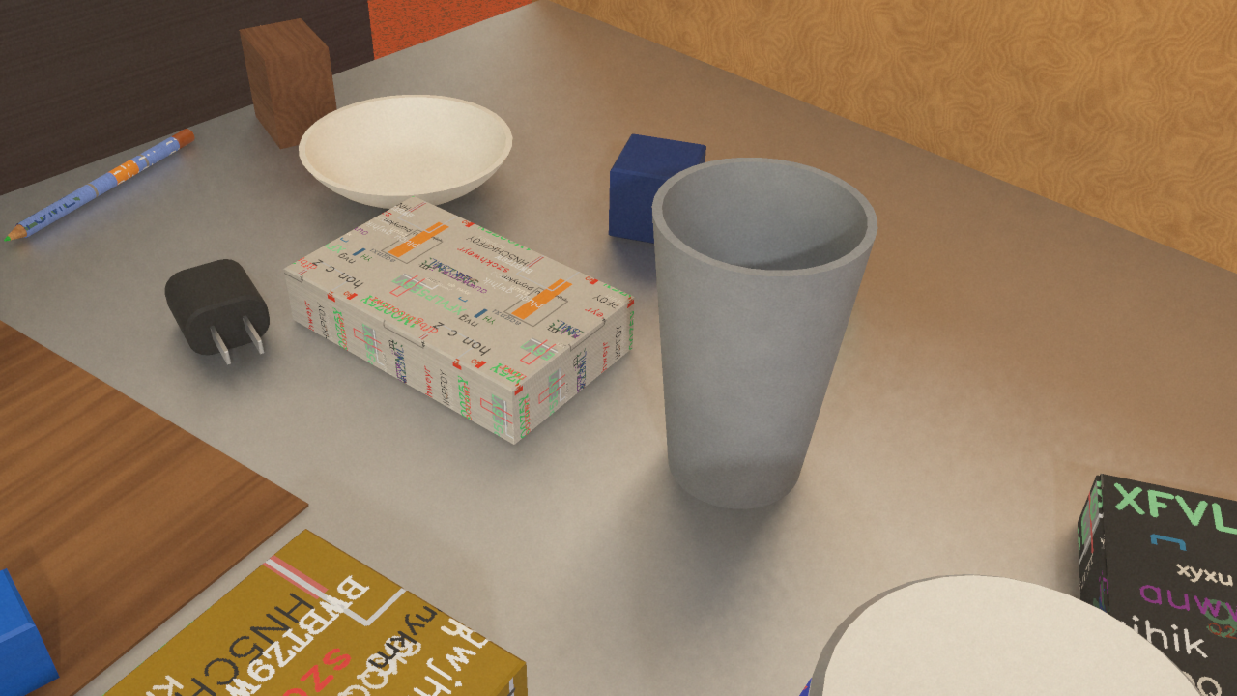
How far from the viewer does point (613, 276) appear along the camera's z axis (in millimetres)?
494

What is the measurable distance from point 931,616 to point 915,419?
237 mm

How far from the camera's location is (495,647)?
9.88 inches

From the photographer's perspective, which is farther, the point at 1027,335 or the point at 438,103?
the point at 438,103

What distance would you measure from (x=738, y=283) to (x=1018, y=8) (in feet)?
0.95

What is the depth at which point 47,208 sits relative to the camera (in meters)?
0.51

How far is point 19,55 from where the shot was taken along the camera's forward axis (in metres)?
0.73

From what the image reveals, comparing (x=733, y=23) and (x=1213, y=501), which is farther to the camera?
(x=733, y=23)

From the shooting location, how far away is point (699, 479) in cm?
38.4

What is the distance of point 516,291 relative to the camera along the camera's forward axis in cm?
43.8

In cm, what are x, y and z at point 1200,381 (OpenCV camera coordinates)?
(23.0, 1.3, 44.8)

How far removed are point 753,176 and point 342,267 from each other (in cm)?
17.4

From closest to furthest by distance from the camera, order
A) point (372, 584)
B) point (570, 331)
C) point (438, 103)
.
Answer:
point (372, 584), point (570, 331), point (438, 103)

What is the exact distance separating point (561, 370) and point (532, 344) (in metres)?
0.01

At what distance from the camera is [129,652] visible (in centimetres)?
33.6

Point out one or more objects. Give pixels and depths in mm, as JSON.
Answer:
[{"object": "box", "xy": [463, 314], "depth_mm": 426}, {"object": "bowl", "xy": [406, 149], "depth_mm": 570}]

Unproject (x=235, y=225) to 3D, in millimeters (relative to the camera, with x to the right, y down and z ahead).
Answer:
(-175, -56, 519)

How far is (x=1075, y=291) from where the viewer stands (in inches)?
19.46
